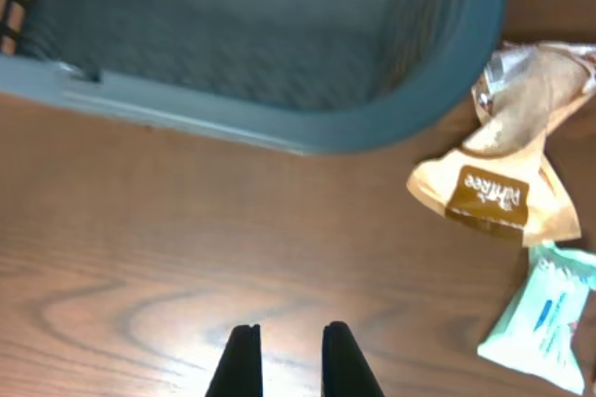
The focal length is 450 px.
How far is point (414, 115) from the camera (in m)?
0.174
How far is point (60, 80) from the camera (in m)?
0.188
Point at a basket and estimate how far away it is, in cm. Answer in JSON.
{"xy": [300, 51], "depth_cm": 43.7}
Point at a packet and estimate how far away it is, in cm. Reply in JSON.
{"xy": [526, 345], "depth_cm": 39.2}
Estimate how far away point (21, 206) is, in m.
0.477
